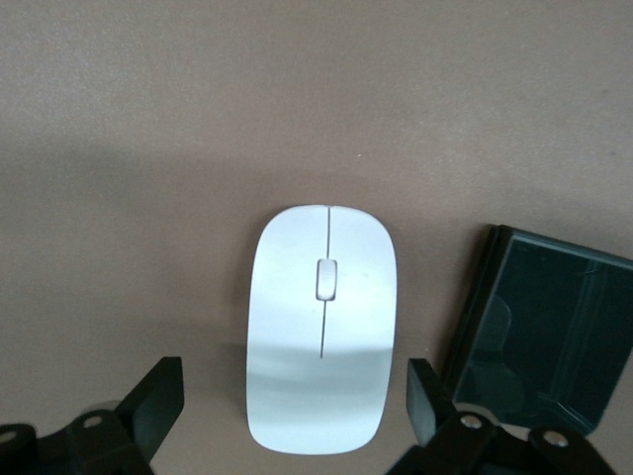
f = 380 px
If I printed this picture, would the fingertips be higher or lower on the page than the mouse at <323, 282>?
lower
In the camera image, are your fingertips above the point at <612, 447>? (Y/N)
Y
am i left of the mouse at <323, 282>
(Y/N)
Y
